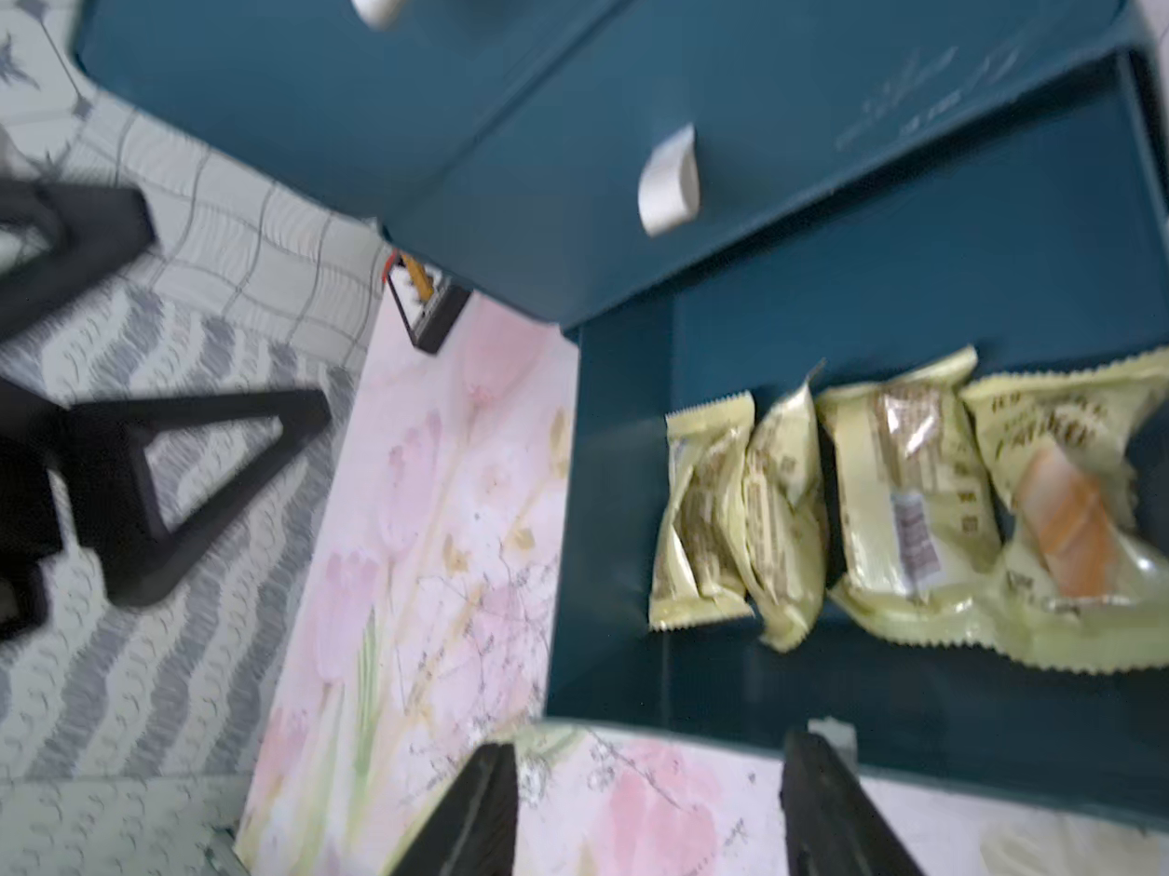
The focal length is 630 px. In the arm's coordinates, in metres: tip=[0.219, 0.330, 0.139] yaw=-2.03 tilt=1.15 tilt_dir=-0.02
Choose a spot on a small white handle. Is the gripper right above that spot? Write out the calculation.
Small white handle: at (667, 180)
Going straight down, the gripper lands at: (902, 781)
Error right in the picture ≈ 0.004 m
Error up in the picture ≈ 0.119 m
Picture right, in the arm's axes = (cos(yaw), sin(yaw)) = (cos(-2.03), sin(-2.03)) = (-0.443, -0.896)
Picture up, in the arm's axes = (-sin(yaw), cos(yaw)) = (0.896, -0.443)
Move = error right × picture right + error up × picture up = 0.004 × (-0.443, -0.896) + 0.119 × (0.896, -0.443) = (0.105, -0.056) m
New position = tip + move = (0.219, 0.330) + (0.105, -0.056) = (0.324, 0.274) m
Distance to move = √(0.105² + (-0.056)²) = 0.119 m
Lined up (within 0.02 m)? 0.119 ≥ 0.02, so no
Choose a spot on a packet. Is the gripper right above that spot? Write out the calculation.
Packet: at (698, 586)
Going straight down, the gripper lands at: (902, 781)
Error right in the picture ≈ -0.066 m
Error up in the picture ≈ 0.058 m
Picture right, in the arm's axes = (cos(yaw), sin(yaw)) = (cos(-2.03), sin(-2.03)) = (-0.443, -0.896)
Picture up, in the arm's axes = (-sin(yaw), cos(yaw)) = (0.896, -0.443)
Move = error right × picture right + error up × picture up = -0.066 × (-0.443, -0.896) + 0.058 × (0.896, -0.443) = (0.081, 0.033) m
New position = tip + move = (0.219, 0.330) + (0.081, 0.033) = (0.300, 0.363) m
Distance to move = √(0.081² + 0.033²) = 0.087 m
Lined up (within 0.02 m)? 0.087 ≥ 0.02, so no
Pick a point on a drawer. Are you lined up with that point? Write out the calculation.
Drawer: at (872, 1)
Going straight down, the gripper lands at: (902, 781)
Error right in the picture ≈ 0.057 m (measured in the arm's xy plane; from this camera angle, the point appears left of the landing spot)
Error up in the picture ≈ 0.128 m
Picture right, in the arm's axes = (cos(yaw), sin(yaw)) = (cos(-2.03), sin(-2.03)) = (-0.443, -0.896)
Picture up, in the arm's axes = (-sin(yaw), cos(yaw)) = (0.896, -0.443)
Move = error right × picture right + error up × picture up = 0.057 × (-0.443, -0.896) + 0.128 × (0.896, -0.443) = (0.089, -0.108) m
New position = tip + move = (0.219, 0.330) + (0.089, -0.108) = (0.308, 0.222) m
Distance to move = √(0.089² + (-0.108)²) = 0.140 m
Lined up (within 0.02 m)? 0.140 ≥ 0.02, so no
